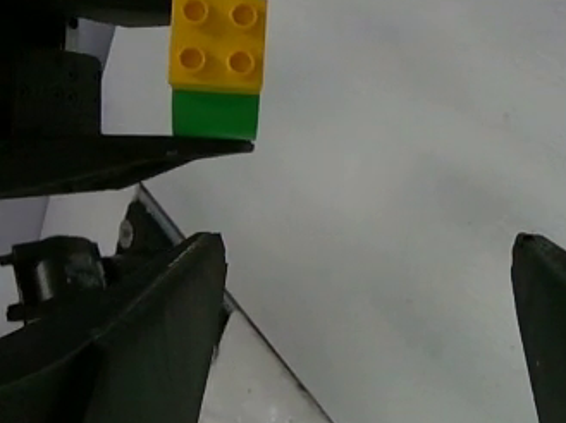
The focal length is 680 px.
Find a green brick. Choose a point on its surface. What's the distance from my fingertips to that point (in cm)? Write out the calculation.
Where the fingertips would meet: at (365, 245), depth ≈ 14.9 cm
Green brick: at (202, 114), depth ≈ 24.2 cm
Forward = object depth − fingertip depth = 24.2 − 14.9 = 9.3 cm
Right of the fingertips ≈ -5.8 cm
Down from the fingertips ≈ -3.4 cm
Total distance = √(forward² + right² + down²) = √(9.3² + (-5.8)² + (-3.4)²) = 11.5 cm
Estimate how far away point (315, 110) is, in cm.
51.7
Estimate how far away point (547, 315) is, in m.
0.119
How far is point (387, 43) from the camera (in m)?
0.467
